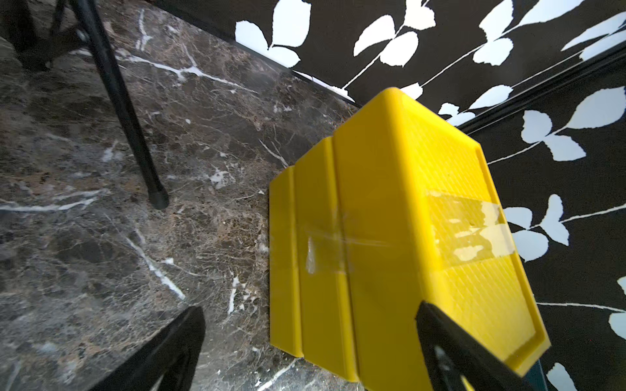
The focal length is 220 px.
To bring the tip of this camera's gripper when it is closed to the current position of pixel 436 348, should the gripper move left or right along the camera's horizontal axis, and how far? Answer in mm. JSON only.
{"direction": "right", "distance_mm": 48}

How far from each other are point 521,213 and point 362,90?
55.7cm

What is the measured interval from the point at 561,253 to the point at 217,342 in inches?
31.52

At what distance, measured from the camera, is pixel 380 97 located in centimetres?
17.6

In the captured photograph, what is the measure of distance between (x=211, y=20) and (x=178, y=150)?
258 mm

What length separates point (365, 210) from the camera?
0.579ft

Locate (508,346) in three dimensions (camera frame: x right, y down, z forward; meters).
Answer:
(0.151, 0.110, 0.164)

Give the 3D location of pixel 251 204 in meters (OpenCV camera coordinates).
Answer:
(-0.082, 0.020, 0.321)

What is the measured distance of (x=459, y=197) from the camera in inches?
7.24

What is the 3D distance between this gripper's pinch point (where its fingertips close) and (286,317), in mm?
171

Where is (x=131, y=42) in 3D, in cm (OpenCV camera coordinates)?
(-23.5, -18.5, 29.3)

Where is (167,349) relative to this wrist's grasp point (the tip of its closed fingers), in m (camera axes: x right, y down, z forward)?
(-0.046, -0.001, -0.023)

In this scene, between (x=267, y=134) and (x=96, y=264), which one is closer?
(x=96, y=264)

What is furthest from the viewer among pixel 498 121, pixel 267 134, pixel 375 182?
pixel 498 121

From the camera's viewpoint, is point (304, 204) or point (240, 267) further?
point (240, 267)

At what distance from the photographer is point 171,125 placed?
0.290 meters

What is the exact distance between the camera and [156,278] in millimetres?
233

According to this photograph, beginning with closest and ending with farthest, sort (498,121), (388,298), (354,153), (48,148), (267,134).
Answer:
(388,298) → (354,153) → (48,148) → (267,134) → (498,121)

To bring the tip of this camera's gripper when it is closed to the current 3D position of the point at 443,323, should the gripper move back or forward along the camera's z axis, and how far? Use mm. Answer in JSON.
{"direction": "back", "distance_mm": 17}

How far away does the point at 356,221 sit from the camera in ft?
0.599

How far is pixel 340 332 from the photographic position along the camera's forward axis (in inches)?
6.97

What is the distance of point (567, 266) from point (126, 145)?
3.043ft

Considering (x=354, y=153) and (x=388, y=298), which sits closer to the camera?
(x=388, y=298)

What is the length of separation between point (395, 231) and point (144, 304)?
0.250 meters

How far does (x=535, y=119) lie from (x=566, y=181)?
0.591 ft

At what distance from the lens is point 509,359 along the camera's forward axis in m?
0.161

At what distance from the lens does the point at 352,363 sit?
0.545 ft
